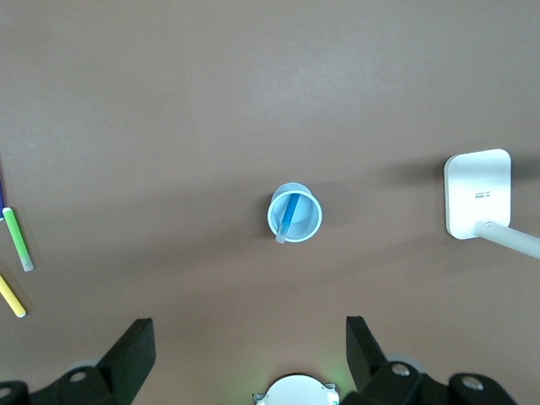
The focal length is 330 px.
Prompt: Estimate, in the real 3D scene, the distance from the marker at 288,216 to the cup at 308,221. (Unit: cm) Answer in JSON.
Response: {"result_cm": 4.3}

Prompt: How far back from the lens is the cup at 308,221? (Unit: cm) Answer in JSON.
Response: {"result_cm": 59.6}

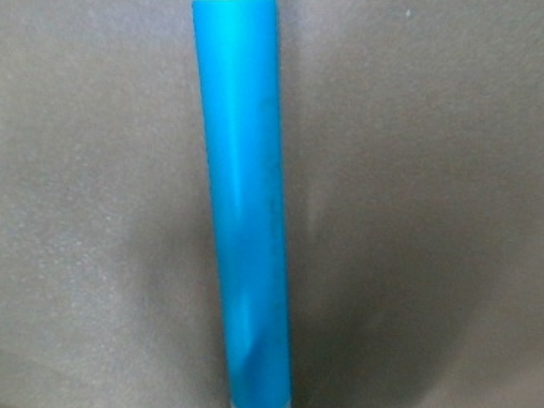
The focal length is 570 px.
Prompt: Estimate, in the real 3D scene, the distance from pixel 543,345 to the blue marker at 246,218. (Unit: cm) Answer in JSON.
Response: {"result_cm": 9.1}

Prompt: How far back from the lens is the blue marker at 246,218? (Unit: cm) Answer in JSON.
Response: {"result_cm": 10.3}

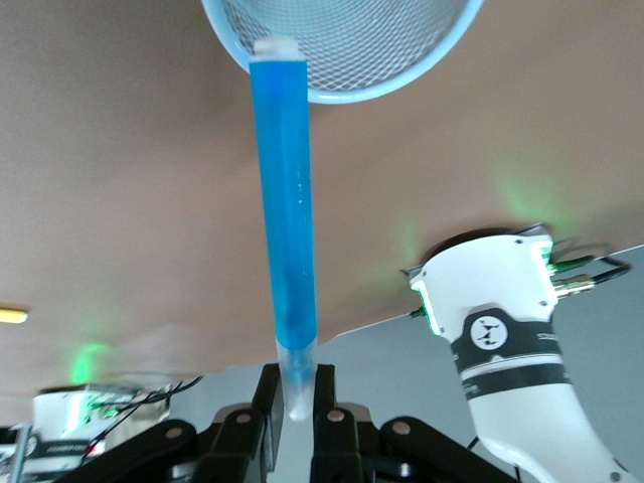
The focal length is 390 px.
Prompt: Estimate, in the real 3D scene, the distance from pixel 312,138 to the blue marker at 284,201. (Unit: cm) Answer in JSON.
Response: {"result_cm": 21.1}

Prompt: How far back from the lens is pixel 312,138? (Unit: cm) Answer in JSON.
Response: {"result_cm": 30.4}

